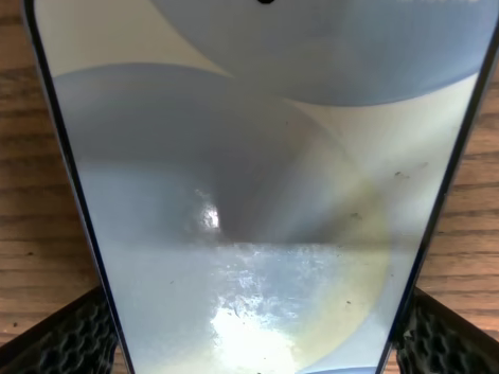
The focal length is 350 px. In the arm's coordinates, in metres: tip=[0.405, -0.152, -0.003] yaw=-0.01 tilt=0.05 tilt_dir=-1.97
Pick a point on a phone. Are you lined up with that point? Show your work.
Phone: at (263, 112)
Spot straight below the gripper: (241, 305)
Gap right in the picture: about 0.003 m
Gap up in the picture: about 0.056 m
Picture right, in the arm's axes = (cos(yaw), sin(yaw)) = (cos(-0.01), sin(-0.01)) = (1.000, -0.010)
Picture up, in the arm's axes = (-sin(yaw), cos(yaw)) = (0.010, 1.000)
Move = gap right * picture right + gap up * picture up = 0.003 * (1.000, -0.010) + 0.056 * (0.010, 1.000) = (0.004, 0.056) m
Target = tip + move = (0.405, -0.152) + (0.004, 0.056) = (0.409, -0.096) m
Length of the move = sqrt(0.004^2 + 0.056^2) = 0.056 m
Lined up (within 0.02 m)? 0.056 >= 0.02, so no
